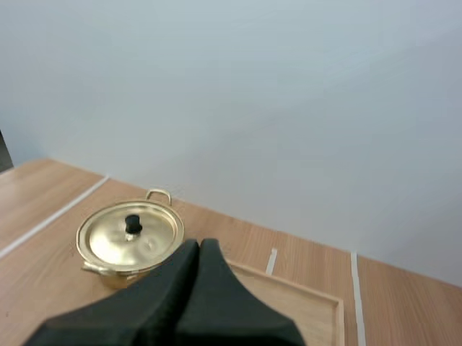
Prompt: Judging by the image, how wide do you think the gold lid is (cm)?
Response: approximately 16 cm

Prompt: distance from camera to the wooden tray (cm)?
Response: approximately 46 cm

Prompt: How far is it from the wooden tray at (316, 311) over to the gold lid at (128, 237) (cm)?
Response: approximately 33 cm

Prompt: Depth of the gold lid from the viewer (cm)?
Response: approximately 45 cm

